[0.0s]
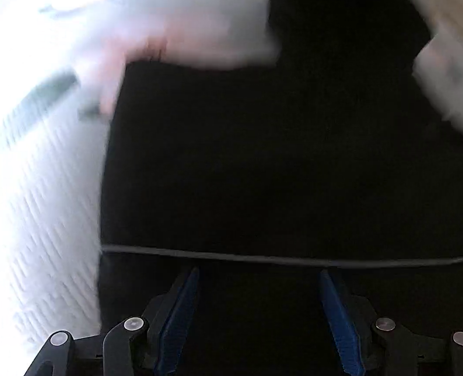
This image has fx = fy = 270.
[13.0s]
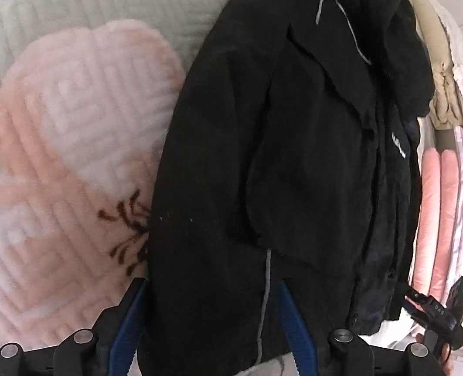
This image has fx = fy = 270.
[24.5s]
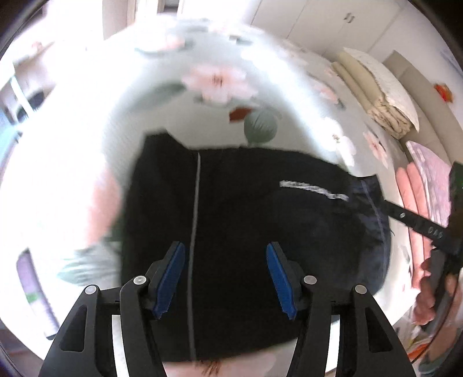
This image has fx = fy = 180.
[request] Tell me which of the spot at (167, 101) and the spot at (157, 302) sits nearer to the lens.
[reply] the spot at (157, 302)
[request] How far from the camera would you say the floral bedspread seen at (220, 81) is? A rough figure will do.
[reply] around 16 inches
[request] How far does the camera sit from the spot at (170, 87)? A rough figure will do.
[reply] around 14 inches
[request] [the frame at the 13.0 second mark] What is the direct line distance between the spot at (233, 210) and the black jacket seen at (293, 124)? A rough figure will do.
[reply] around 3 inches
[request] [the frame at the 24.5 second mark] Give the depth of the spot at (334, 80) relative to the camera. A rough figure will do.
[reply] around 29 inches
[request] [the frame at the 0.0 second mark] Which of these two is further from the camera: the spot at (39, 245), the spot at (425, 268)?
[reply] the spot at (39, 245)
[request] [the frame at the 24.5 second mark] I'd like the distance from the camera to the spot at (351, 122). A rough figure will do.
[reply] around 23 inches
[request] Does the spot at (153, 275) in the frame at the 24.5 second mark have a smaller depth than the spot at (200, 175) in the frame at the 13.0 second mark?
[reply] yep
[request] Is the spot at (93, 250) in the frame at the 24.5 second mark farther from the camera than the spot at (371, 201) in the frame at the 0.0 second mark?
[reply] yep
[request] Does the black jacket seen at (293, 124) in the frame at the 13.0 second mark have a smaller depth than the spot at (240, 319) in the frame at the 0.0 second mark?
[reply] nope
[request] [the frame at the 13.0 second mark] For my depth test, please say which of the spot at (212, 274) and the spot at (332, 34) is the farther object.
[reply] the spot at (332, 34)
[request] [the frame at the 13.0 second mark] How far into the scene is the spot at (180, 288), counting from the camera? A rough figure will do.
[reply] around 5 inches
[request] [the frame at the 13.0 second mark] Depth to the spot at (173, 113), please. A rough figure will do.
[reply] around 5 inches
